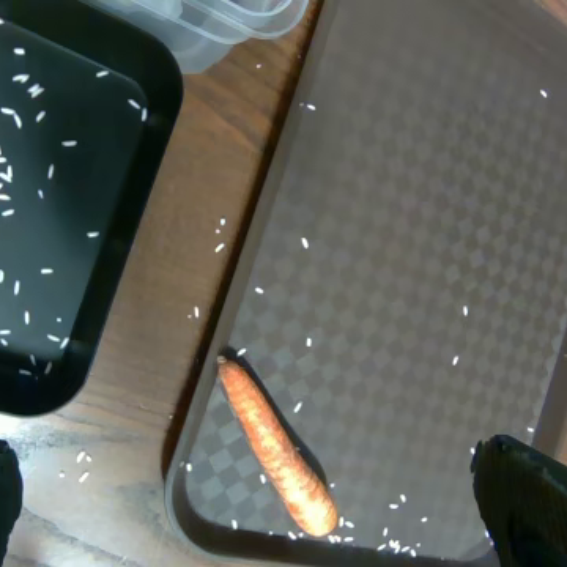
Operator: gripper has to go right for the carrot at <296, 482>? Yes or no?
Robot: Yes.
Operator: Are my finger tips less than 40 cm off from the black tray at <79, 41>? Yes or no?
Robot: Yes.
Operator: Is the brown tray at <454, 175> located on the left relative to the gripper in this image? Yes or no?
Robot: No.
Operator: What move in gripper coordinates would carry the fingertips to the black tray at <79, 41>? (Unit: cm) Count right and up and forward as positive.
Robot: -8.1, 6.9, 21.0
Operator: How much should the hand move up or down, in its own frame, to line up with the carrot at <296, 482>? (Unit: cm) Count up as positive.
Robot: -16.4
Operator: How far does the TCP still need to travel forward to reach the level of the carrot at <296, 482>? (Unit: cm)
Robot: 14.7
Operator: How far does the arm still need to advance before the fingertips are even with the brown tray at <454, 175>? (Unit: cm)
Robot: 27.9
